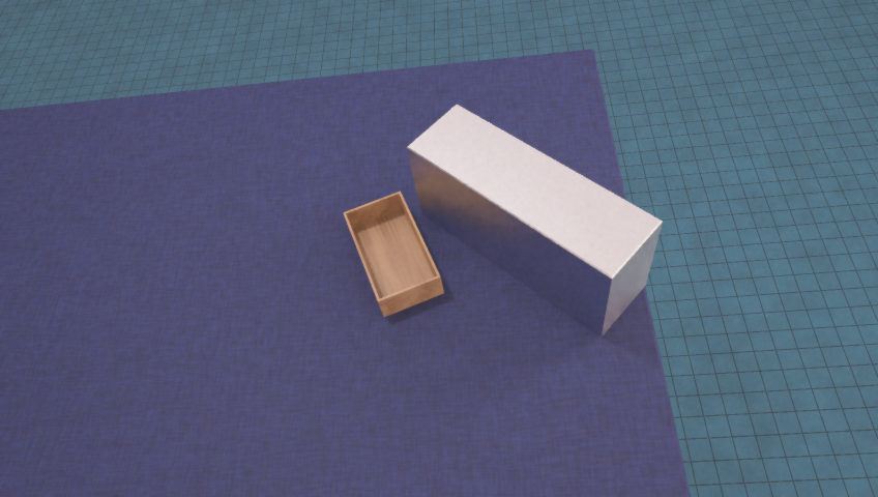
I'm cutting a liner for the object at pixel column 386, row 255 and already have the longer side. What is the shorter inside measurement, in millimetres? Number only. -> 43
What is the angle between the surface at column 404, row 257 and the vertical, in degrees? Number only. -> 90
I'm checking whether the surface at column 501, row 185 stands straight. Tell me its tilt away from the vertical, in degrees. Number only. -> 90
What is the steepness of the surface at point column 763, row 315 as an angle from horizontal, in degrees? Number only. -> 0
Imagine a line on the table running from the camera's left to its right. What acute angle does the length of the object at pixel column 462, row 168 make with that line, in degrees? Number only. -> 43
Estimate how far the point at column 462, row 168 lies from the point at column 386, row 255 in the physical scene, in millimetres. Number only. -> 101
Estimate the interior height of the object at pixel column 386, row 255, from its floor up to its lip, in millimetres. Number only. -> 21
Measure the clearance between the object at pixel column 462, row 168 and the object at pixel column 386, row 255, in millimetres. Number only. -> 10
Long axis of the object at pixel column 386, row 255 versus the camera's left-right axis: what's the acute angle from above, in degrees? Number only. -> 69
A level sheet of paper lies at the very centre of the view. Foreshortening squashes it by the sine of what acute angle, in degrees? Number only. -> 55
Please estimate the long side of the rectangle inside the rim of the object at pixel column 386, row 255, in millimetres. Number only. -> 82
